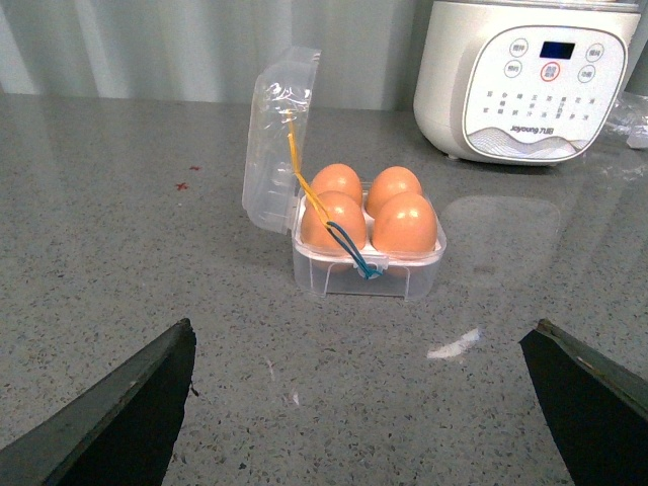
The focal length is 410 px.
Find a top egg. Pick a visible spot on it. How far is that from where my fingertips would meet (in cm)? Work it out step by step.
Where the fingertips would meet: at (358, 334), depth: about 10.2 cm
Top egg: at (397, 179), depth: about 28.8 cm
Ahead = object depth - fingertip depth = 28.8 - 10.2 = 18.6 cm
Right of the fingertips: about 4.4 cm
Down from the fingertips: about -7.1 cm
Distance = sqrt(ahead^2 + right^2 + down^2) = sqrt(18.6^2 + 4.4^2 + (-7.1)^2) = 20.4 cm
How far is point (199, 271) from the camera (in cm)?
28.2
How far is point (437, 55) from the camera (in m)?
0.455
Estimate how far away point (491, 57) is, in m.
0.394
